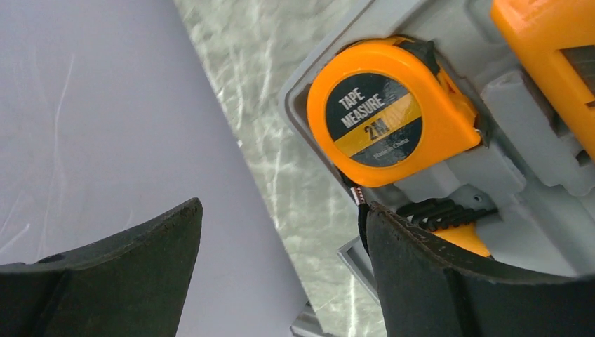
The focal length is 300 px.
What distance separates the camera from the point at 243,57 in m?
0.177

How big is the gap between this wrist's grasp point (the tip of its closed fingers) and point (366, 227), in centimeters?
4.2

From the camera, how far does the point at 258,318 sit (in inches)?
10.40

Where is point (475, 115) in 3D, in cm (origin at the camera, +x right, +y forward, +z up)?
(6.7, 11.3, 2.1)

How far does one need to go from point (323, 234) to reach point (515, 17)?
0.164 metres

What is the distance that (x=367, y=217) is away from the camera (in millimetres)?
147

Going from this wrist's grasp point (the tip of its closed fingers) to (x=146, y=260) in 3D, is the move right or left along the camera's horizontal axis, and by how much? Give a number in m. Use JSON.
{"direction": "left", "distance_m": 0.040}

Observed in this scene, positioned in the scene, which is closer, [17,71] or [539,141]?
[539,141]

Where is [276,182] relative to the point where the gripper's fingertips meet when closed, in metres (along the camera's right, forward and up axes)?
(-0.008, 0.068, 0.009)

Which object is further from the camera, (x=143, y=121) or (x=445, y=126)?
(x=143, y=121)

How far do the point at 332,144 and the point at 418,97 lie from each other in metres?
0.039

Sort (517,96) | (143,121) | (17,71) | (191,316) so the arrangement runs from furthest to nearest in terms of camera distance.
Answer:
(191,316)
(143,121)
(17,71)
(517,96)

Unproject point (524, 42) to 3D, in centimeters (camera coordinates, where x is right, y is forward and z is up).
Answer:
(6.5, 8.5, 3.6)

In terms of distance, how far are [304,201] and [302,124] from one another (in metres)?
0.061

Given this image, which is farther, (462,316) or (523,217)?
(523,217)

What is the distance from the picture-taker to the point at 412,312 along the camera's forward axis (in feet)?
0.298

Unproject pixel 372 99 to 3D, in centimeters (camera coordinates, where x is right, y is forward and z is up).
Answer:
(2.9, 11.5, 2.7)

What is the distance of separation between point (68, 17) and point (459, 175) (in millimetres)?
219

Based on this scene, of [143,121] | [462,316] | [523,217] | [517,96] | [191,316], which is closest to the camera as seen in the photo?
[462,316]

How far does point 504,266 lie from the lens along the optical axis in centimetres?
7.4

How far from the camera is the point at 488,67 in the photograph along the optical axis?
112mm

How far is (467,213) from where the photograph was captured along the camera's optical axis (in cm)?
13.0

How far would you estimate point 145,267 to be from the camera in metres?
0.092

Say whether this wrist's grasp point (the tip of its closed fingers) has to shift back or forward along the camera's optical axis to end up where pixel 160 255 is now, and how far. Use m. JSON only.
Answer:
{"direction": "back", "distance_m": 0.047}

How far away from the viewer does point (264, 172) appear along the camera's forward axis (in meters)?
0.219

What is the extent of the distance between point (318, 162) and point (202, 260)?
11.8 cm

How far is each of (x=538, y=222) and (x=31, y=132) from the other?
0.787ft
